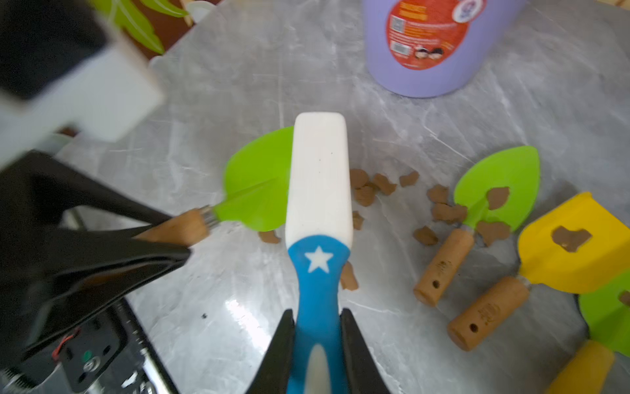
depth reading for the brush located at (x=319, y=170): 124 millimetres
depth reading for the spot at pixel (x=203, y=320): 262 millimetres
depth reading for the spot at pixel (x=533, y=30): 309 millimetres
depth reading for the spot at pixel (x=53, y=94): 62 millimetres
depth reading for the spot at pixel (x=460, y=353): 212 millimetres
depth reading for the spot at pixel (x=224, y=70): 390 millimetres
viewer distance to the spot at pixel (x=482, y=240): 239 millimetres
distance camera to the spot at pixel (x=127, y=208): 132 millimetres
